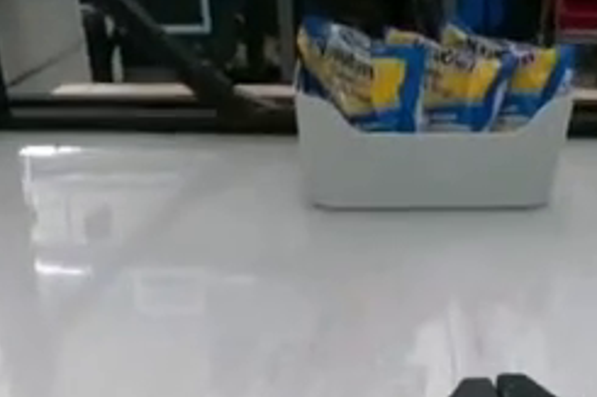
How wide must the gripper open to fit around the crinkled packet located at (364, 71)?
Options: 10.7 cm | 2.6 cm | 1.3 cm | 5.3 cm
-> 5.3 cm
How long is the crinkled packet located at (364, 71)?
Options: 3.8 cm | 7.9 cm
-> 7.9 cm
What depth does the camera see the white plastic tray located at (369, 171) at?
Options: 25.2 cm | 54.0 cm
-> 54.0 cm
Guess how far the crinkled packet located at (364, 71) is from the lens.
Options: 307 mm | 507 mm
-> 507 mm
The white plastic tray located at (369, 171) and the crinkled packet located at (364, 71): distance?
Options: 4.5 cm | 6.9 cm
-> 6.9 cm
